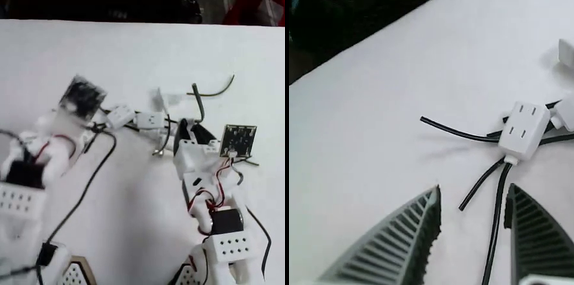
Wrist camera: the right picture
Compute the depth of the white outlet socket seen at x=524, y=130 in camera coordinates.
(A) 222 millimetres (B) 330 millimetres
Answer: A
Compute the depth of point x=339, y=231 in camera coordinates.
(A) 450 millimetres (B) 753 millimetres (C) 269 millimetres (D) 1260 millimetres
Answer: C
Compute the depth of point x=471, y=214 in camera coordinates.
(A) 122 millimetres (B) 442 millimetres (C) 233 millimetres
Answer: C
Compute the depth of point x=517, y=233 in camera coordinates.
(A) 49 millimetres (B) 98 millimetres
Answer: B
